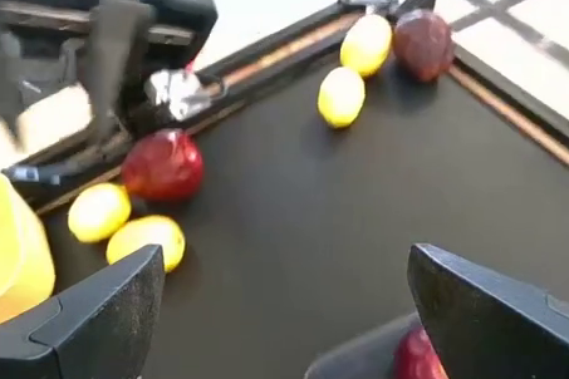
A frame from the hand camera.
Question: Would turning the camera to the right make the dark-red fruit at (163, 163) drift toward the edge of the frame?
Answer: Yes.

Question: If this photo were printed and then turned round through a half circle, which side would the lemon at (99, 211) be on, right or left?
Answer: Right.

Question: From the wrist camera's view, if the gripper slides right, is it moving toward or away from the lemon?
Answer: Away from.

